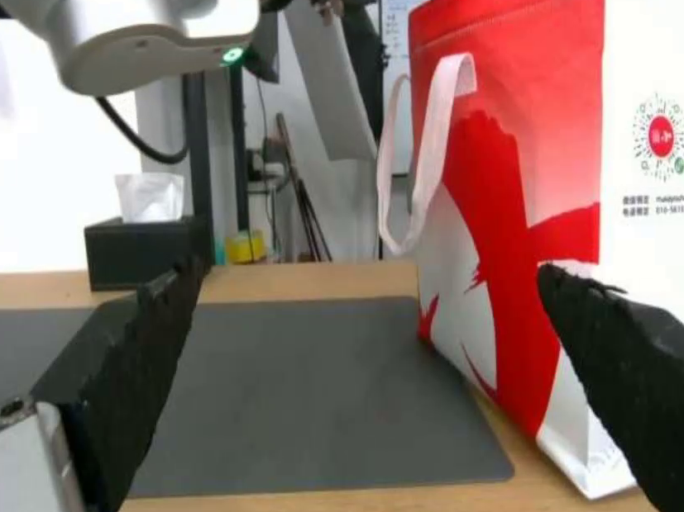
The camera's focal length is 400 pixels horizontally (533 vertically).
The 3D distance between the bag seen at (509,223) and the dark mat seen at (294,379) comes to 10.0in.
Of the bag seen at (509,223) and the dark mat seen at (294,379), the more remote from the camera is the dark mat.
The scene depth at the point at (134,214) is 30.6in.
